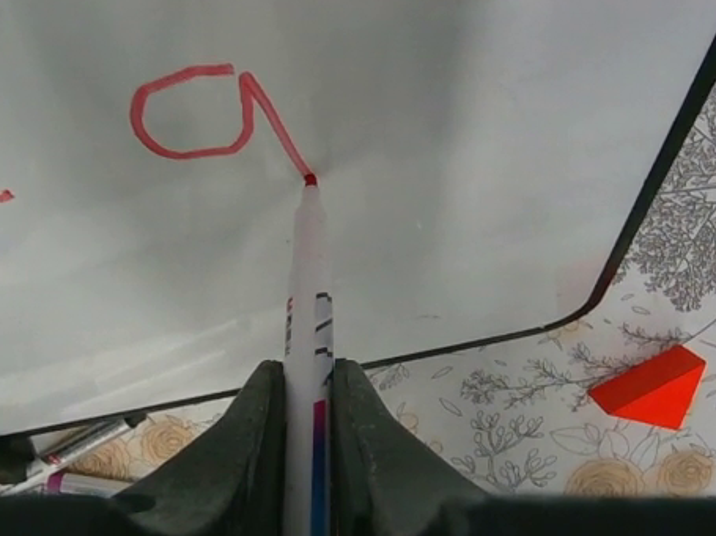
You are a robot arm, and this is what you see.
Does the surface at <121, 473> sit beyond the 31 inches mark from the camera? No
Does the surface at <378, 510> sit beyond the 1.1 inches mark from the camera? Yes
Does the surface at <655, 165> sit beyond the 10 inches mark from the camera? No
Does the surface at <705, 315> sit beyond the 21 inches mark from the camera? No
